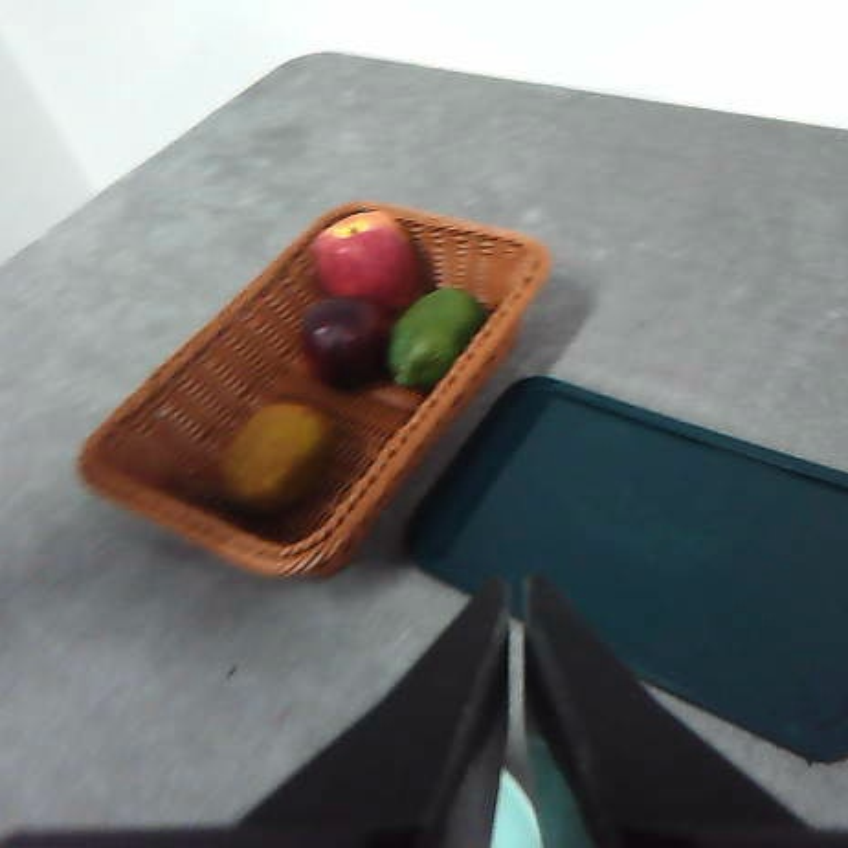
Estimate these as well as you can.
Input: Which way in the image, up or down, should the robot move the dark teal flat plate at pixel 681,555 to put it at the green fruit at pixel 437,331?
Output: Up
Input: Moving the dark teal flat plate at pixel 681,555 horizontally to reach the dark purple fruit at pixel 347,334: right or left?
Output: Left
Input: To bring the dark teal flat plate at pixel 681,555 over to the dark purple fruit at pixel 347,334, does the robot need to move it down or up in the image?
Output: Up
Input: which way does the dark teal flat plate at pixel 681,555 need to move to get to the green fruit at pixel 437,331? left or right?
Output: Left
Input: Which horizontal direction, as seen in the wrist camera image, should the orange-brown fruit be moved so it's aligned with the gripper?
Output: Right
